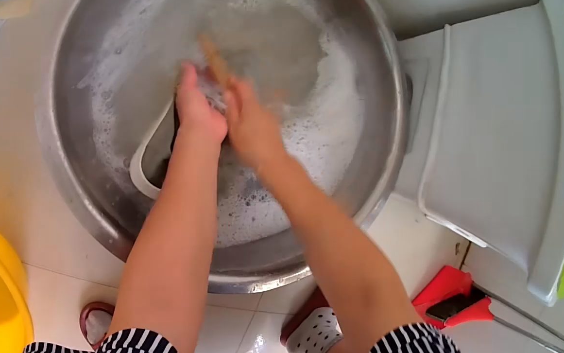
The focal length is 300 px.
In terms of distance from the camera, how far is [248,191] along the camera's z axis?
487mm

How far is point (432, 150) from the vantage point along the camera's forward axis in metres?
0.45

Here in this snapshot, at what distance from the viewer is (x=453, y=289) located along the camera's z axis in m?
0.81

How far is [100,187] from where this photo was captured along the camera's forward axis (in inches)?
13.51

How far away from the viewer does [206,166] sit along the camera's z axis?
13.72 inches

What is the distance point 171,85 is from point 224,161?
0.15 meters

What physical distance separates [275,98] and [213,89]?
0.366 ft

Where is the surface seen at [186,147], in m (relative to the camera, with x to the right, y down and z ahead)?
(-0.115, -0.036, 0.346)

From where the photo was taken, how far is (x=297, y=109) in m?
0.50

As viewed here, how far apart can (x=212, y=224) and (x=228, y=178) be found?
0.16 metres

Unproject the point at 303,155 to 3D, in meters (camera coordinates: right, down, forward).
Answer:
(0.037, -0.037, 0.511)

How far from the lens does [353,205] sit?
539 millimetres

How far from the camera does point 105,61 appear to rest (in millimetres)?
362

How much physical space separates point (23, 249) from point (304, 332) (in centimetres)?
57.8

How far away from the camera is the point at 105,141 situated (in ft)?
1.24

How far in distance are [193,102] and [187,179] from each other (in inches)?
4.48

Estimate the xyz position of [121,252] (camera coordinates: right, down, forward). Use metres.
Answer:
(-0.191, 0.091, 0.313)

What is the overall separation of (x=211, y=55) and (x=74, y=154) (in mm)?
246
